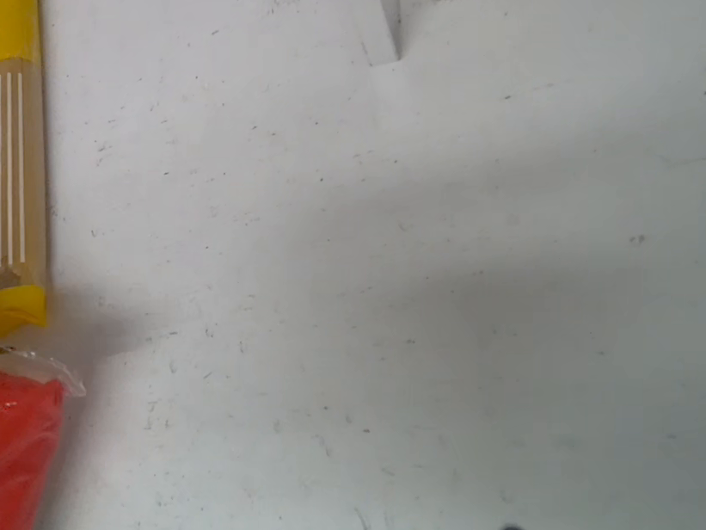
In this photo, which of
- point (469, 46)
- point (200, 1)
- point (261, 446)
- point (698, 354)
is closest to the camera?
point (698, 354)

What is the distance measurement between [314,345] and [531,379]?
7.2cm

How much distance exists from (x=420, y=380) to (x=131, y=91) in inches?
7.65

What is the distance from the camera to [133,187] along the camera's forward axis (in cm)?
26.2

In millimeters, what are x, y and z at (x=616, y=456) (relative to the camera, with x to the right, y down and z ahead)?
(72, 50, 191)

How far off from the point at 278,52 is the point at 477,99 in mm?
92

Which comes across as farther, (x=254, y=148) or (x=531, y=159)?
(x=254, y=148)

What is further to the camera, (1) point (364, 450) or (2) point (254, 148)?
(2) point (254, 148)

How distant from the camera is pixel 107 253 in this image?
0.839ft

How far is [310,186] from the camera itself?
0.24 m

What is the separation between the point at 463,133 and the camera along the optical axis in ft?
0.75

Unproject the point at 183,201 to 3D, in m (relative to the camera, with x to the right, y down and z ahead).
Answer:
(-0.077, -0.027, 0.252)

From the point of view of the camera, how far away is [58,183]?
0.905ft

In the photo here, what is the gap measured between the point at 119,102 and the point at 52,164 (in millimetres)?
49

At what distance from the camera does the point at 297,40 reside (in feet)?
0.86

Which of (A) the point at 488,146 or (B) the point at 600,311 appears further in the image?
(A) the point at 488,146

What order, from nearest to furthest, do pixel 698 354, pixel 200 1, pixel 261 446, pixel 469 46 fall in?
pixel 698 354, pixel 261 446, pixel 469 46, pixel 200 1

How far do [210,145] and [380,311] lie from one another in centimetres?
10.8

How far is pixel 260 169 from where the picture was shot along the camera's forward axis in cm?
24.7

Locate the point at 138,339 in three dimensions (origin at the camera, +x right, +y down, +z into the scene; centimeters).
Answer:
(-9.3, 3.0, 23.9)

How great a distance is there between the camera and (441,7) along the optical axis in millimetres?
247

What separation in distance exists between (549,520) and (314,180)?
133 millimetres

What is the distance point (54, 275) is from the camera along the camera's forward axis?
259 mm
